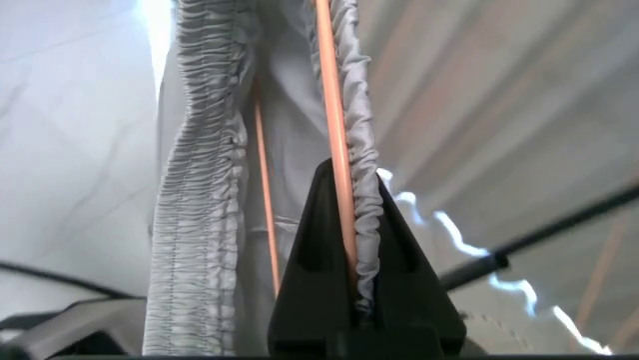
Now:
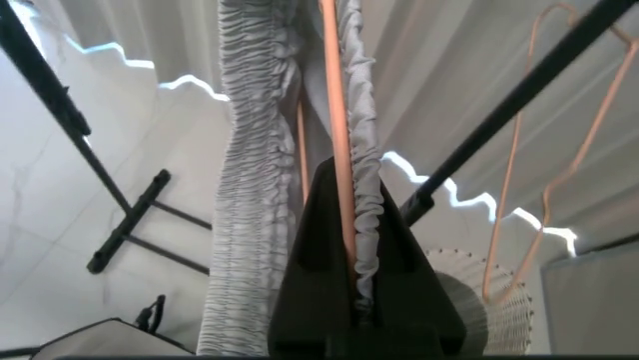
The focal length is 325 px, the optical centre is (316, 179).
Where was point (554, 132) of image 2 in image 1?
[623, 244]
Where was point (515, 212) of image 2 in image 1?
[553, 310]
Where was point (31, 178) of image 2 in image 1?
[130, 137]
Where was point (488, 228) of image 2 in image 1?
[524, 319]
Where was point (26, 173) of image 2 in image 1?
[127, 131]
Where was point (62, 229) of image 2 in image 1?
[140, 188]
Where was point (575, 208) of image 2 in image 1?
[626, 330]
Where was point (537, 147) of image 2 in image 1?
[600, 253]
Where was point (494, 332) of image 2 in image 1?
out of view
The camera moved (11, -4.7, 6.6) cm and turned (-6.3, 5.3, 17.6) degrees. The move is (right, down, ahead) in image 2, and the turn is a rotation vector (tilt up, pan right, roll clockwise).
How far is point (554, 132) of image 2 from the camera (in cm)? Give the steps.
Match in image 1: (623, 244)
Lens distortion: too large to triangulate
Estimated depth ≈ 103.4 cm
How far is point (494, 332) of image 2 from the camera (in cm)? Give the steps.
Match in image 1: out of view, so can't triangulate
Estimated depth ≈ 81.1 cm
